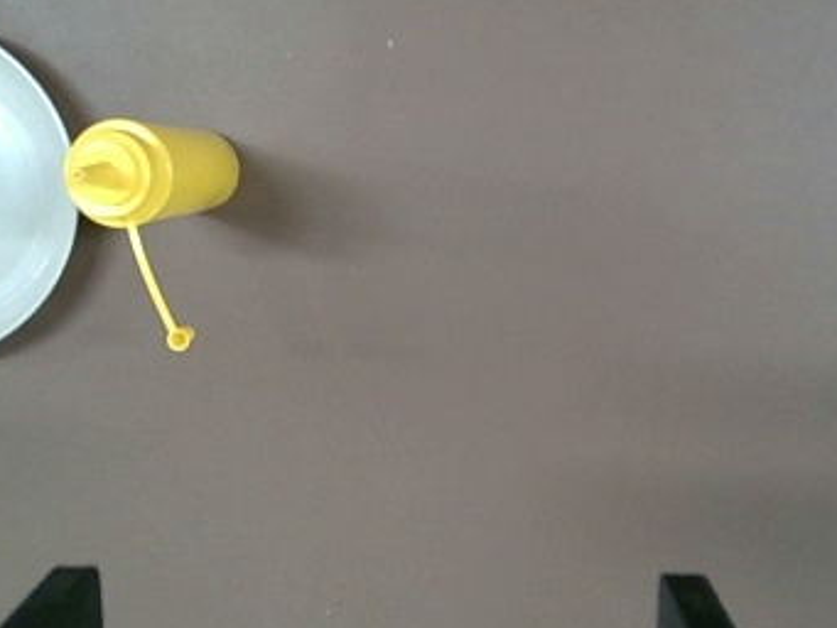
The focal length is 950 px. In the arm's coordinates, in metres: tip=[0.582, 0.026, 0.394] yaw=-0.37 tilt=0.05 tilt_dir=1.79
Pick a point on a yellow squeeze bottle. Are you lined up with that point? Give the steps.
Yellow squeeze bottle: pixel (136, 172)
Going straight down, the gripper lands at: (445, 301)
Error right in the image ≈ -0.128 m
Error up in the image ≈ 0.076 m
Image right, in the arm's axes = (cos(yaw), sin(yaw)) = (cos(-0.37), sin(-0.37)) = (0.932, -0.362)
Image up, in the arm's axes = (-sin(yaw), cos(yaw)) = (0.362, 0.932)
Move = error right × image right + error up × image up = -0.128 × (0.932, -0.362) + 0.076 × (0.362, 0.932) = (-0.092, 0.117) m
New position = tip + move = (0.582, 0.026) + (-0.092, 0.117) = (0.490, 0.143) m
Length of the move = √((-0.092)² + 0.117²) = 0.149 m
Lined up (within 0.02 m)? 0.149 ≥ 0.02, so no
